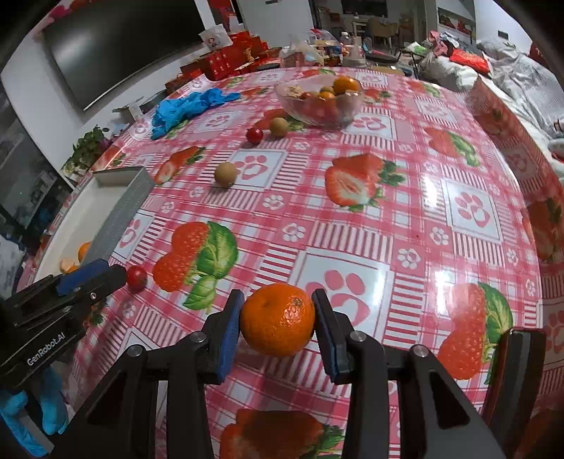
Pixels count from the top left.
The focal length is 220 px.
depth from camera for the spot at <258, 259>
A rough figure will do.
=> Its depth is about 17 centimeters.
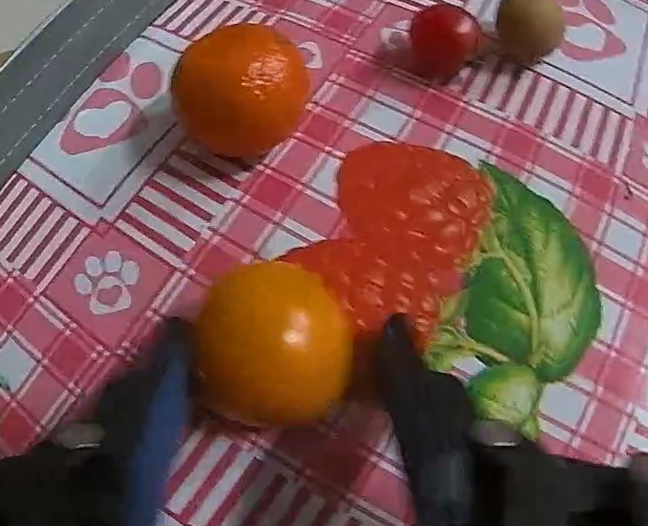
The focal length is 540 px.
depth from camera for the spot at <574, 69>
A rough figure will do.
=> Its depth is about 16 centimeters.
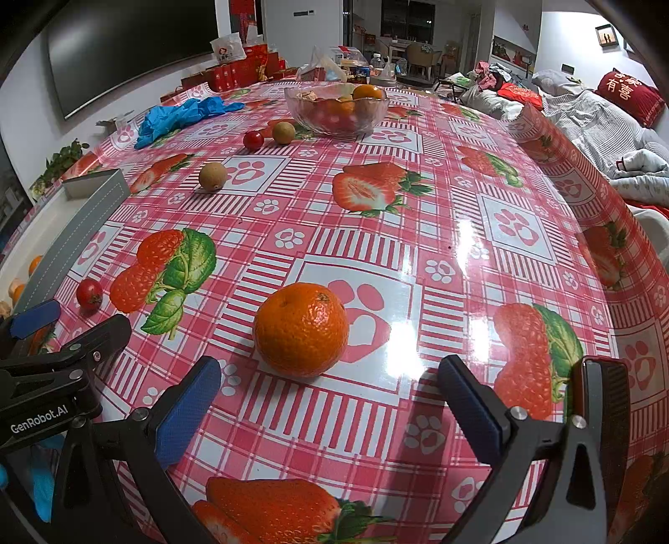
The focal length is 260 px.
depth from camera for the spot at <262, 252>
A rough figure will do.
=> Its depth is about 15 centimeters.
